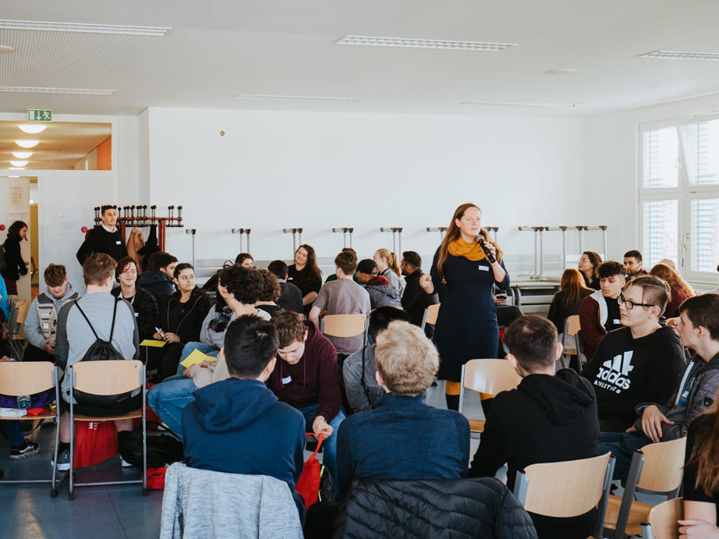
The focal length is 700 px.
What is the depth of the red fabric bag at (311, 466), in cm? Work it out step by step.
Edges: (317, 434), (309, 506)
Actual size ≈ 29.9 cm
Apparent size = sqrt((317 - 309)^2 + (506 - 434)^2) = 72 px
Distance from the camera = focal length * actual size / apparent size = 700 * 29.9 / 72 = 290.7 cm
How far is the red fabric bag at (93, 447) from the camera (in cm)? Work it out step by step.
Edges: (85, 421), (85, 467)
Actual size ≈ 28.3 cm
Apparent size = 467 - 421 = 46 px
Distance from the camera = focal length * actual size / apparent size = 700 * 28.3 / 46 = 430.7 cm
